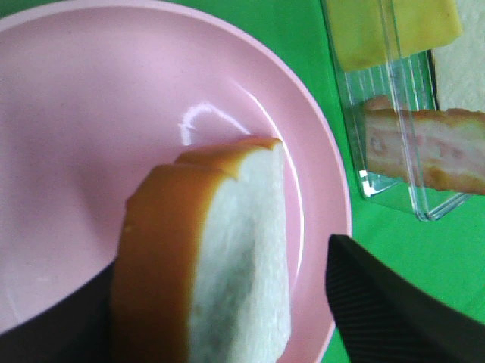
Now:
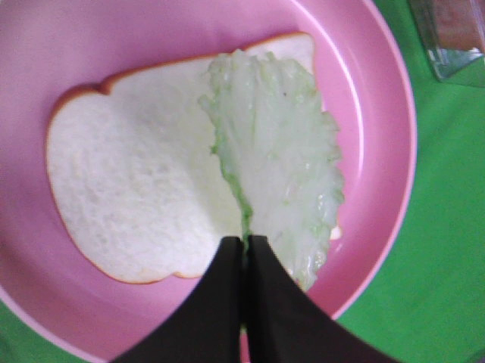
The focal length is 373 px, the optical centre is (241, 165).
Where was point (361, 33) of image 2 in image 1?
[314, 148]
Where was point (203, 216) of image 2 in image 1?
hidden
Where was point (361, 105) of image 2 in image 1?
[305, 211]
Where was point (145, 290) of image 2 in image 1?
out of view
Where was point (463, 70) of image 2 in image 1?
[386, 193]
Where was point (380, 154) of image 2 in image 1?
[318, 261]
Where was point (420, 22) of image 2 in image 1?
[354, 146]
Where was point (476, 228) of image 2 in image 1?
hidden
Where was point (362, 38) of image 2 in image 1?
[314, 152]
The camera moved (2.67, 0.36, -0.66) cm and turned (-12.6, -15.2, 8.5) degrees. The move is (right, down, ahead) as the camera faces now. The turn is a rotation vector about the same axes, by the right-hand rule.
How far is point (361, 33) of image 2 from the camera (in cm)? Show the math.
In image 1: (314, 148)
Lens distortion: small
Without the rotation = (314, 148) rotated by (12.6, 15.2, -8.5) degrees = (420, 37)
Parallax in x = 420 - 361 = 59 px
Pixels from centre = 420 - 241 = 179 px
Depth = (focal length * move right - pixels from centre * move ahead) / parallax = (373 * 2.67 - 179 * (-0.66)) / 59 = (995.91 - (-118.14)) / 59 = 1114.05 / 59 = 18.9 cm
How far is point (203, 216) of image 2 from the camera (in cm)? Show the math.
In image 1: hidden, so can't triangulate
Depth ≈ 17.4 cm
